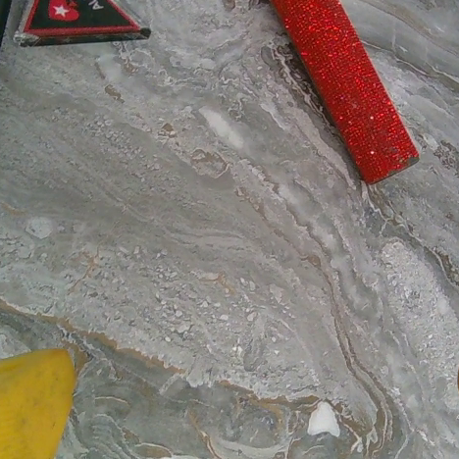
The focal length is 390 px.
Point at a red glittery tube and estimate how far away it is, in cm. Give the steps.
Location: (318, 25)
Edge pixels: (317, 88), (370, 61)
Size in pixels = sqrt((370 - 317)^2 + (88 - 61)^2) = 59 px
True size ≈ 3.8 cm
Depth = focal length * true size / size in pixels = 390 * 3.8 / 59 = 25.1 cm
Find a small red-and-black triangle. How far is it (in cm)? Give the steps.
Location: (74, 15)
Edge pixels: (27, 15), (129, 15)
Size in pixels = 129 - 27 = 102 px
True size ≈ 5.1 cm
Depth = focal length * true size / size in pixels = 390 * 5.1 / 102 = 19.5 cm
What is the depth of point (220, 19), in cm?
25.4
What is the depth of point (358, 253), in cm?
25.5
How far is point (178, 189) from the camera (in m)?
0.211
